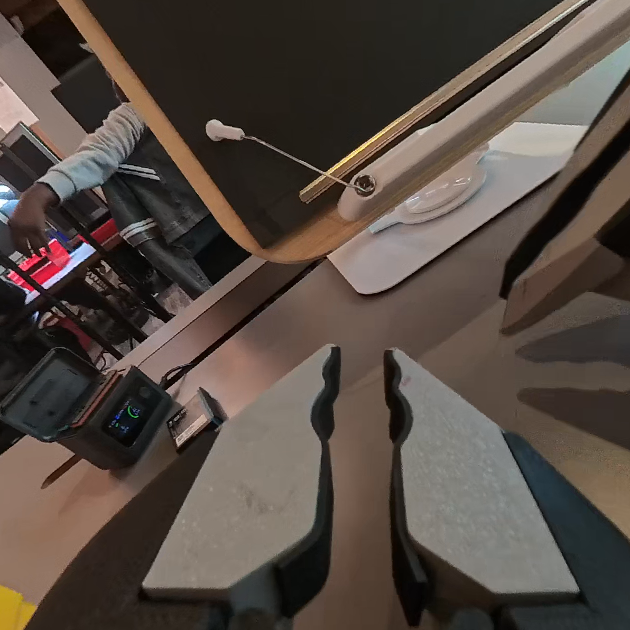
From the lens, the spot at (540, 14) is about 10 in away.
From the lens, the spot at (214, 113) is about 11 in away.
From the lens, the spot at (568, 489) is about 3 in away.
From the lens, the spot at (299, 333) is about 14 in away.
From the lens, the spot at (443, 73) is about 10 in away.
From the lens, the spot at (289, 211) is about 10 in away.
